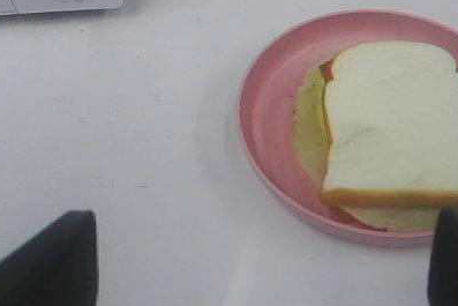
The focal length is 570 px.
To grab the sandwich located at (400, 124), should the gripper head left or right in the camera's view?
Answer:
right
If someone wants the gripper to touch the sandwich located at (400, 124), which way, right or left, should they move it in the camera's view?
Answer:
right
